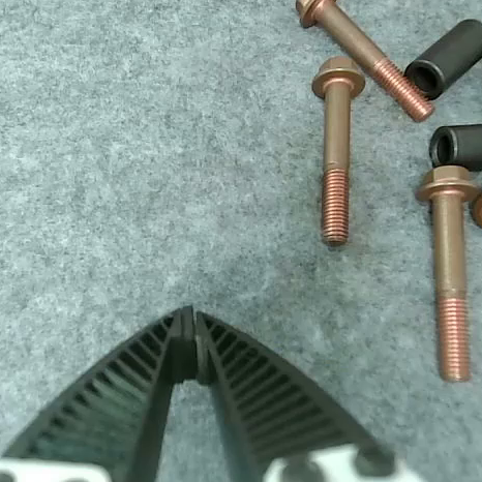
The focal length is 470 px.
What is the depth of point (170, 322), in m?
0.126
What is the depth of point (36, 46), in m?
0.199
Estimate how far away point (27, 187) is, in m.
0.175
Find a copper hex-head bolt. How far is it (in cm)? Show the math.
Location: (448, 187)
Opposite edges: (439, 368), (447, 165)
Apparent size = √((447 - 439)² + (368 - 165)²) = 203 px
Actual size ≈ 7.1 cm
Depth = focal length × actual size / apparent size = 470 × 7.1 / 203 = 16.4 cm
